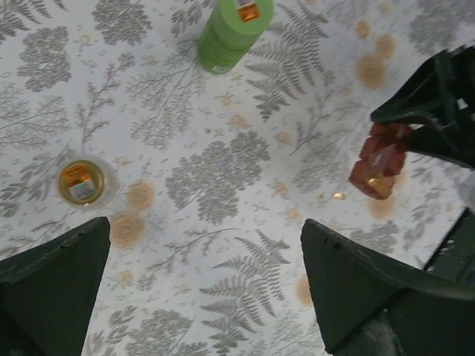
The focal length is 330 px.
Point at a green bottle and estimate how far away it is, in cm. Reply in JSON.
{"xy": [242, 14], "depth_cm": 27.7}
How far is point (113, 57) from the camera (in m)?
0.357
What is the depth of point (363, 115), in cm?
42.3
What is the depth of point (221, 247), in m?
0.383
